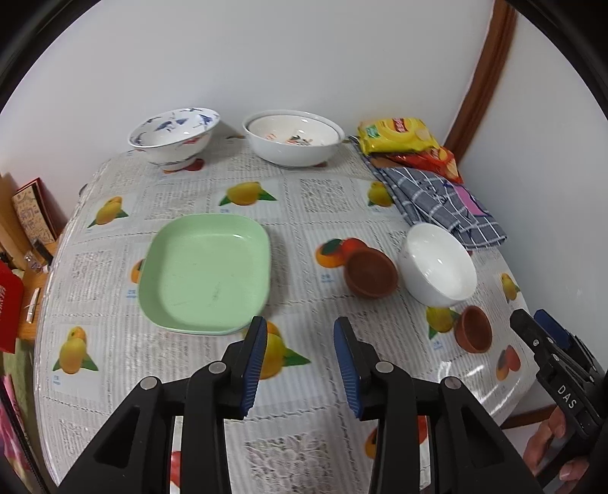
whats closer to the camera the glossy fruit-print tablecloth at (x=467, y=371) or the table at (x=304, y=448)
table
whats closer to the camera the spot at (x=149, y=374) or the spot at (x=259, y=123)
spot at (x=149, y=374)
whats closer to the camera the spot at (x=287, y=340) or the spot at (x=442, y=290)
spot at (x=287, y=340)
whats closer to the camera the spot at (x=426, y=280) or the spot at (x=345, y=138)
spot at (x=426, y=280)
